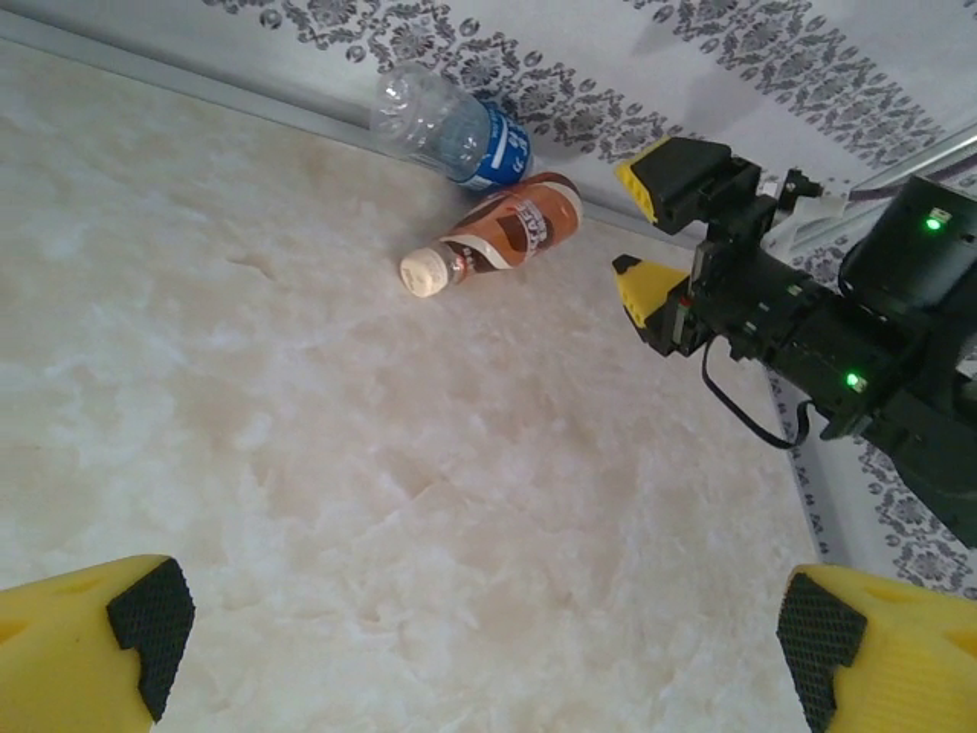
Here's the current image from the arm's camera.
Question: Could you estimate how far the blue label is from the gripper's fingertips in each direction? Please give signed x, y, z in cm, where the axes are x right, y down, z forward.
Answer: (1.8, -20.5, 36.9)

